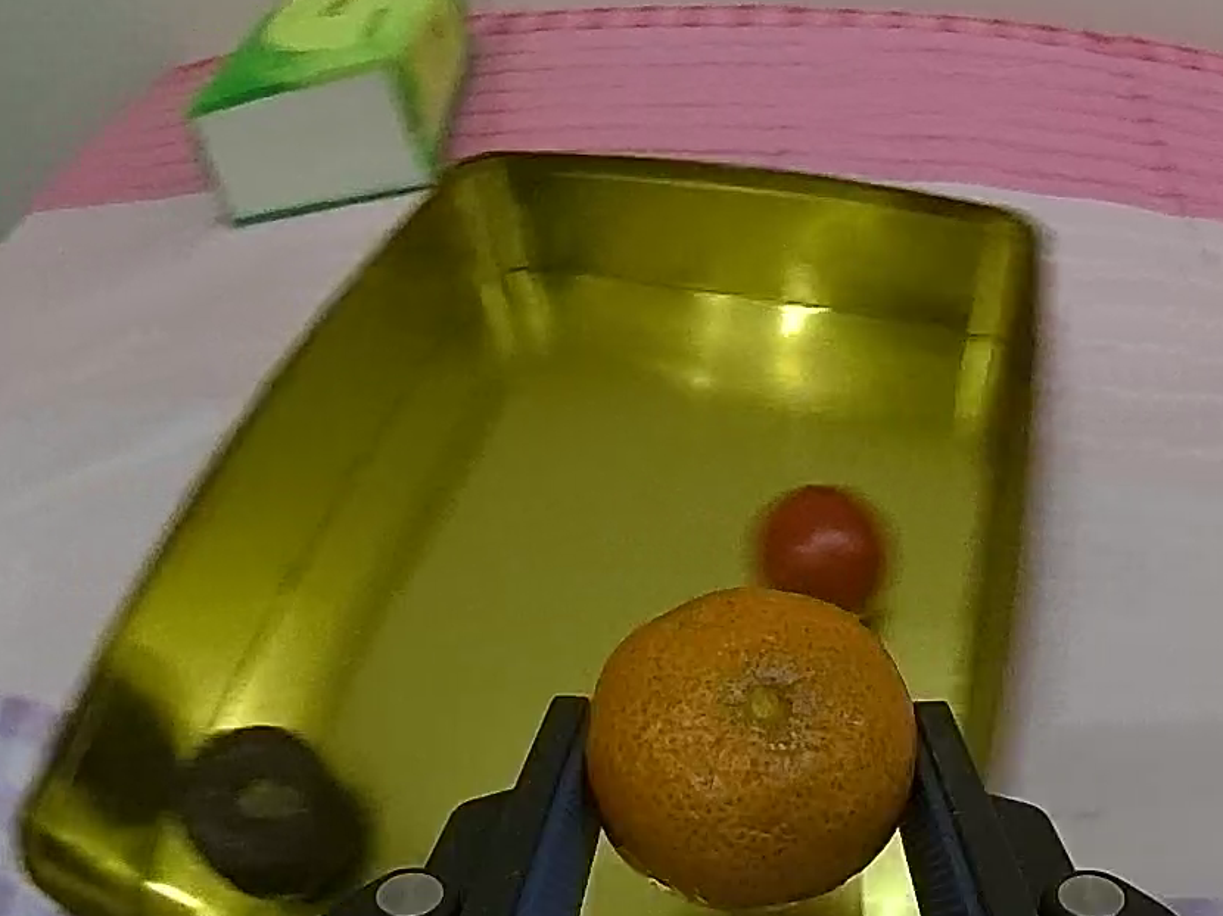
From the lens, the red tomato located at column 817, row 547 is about 19.3 cm away.
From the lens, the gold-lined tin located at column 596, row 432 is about 24.8 cm away.
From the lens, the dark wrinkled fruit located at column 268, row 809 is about 15.9 cm away.
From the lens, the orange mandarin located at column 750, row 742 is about 9.6 cm away.
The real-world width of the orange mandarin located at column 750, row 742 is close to 3.8 cm.
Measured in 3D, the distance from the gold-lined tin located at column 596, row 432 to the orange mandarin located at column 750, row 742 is 16.4 cm.
